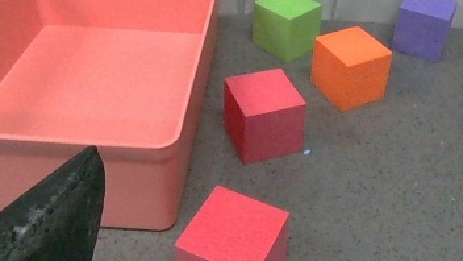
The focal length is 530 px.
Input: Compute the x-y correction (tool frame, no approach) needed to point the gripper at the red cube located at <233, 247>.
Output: 34 millimetres left, then 208 millimetres down
